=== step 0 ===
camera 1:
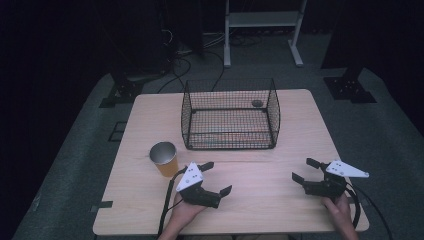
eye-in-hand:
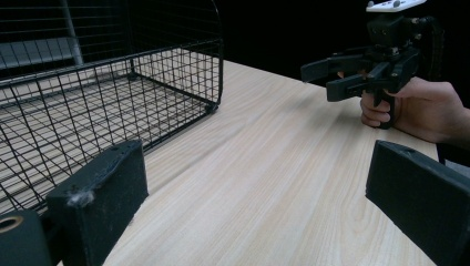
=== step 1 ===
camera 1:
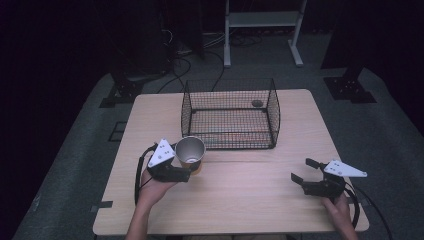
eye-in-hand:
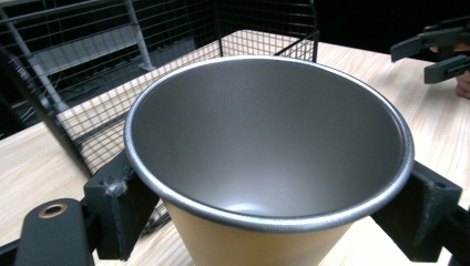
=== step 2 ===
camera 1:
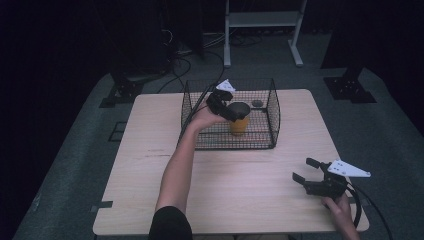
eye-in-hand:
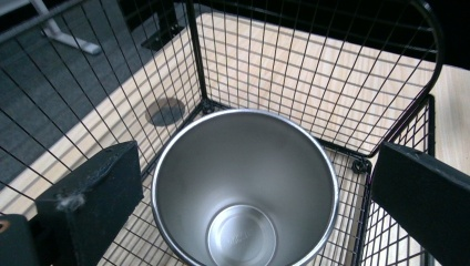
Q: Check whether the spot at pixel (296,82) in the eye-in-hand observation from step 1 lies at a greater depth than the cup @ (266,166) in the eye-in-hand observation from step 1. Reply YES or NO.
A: NO
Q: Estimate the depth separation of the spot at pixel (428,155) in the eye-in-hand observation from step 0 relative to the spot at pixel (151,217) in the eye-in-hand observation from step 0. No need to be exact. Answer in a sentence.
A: The range offset of the spot at pixel (428,155) in the eye-in-hand observation from step 0 beyond the spot at pixel (151,217) in the eye-in-hand observation from step 0 is 11 cm.
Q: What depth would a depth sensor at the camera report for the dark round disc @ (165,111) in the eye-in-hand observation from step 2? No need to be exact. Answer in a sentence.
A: The depth of the dark round disc @ (165,111) in the eye-in-hand observation from step 2 is 30 cm.
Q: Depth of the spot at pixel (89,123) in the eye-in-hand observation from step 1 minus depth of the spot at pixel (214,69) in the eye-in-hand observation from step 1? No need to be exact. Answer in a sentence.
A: The range offset of the spot at pixel (89,123) in the eye-in-hand observation from step 1 beyond the spot at pixel (214,69) in the eye-in-hand observation from step 1 is 29 cm.
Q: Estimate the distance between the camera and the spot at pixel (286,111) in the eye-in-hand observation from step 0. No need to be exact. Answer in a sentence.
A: The camera depth at the spot at pixel (286,111) in the eye-in-hand observation from step 0 is 37 cm.
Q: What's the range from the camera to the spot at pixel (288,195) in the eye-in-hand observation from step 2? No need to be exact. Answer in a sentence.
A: The spot at pixel (288,195) in the eye-in-hand observation from step 2 lies at roughly 17 cm from the camera.
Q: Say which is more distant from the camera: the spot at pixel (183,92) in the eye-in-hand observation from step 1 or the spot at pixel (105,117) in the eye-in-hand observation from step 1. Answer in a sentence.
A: Of the spot at pixel (183,92) in the eye-in-hand observation from step 1 and the spot at pixel (105,117) in the eye-in-hand observation from step 1, the one with the larger depth is the spot at pixel (105,117) in the eye-in-hand observation from step 1.
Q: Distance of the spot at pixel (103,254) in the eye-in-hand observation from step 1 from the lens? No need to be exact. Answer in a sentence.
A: Looking through the camera, the spot at pixel (103,254) in the eye-in-hand observation from step 1 is about 7 cm away.
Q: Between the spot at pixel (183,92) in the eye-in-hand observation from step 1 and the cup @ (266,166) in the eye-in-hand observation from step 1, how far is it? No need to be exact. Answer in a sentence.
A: The cup @ (266,166) in the eye-in-hand observation from step 1 and the spot at pixel (183,92) in the eye-in-hand observation from step 1 are 6 cm apart.
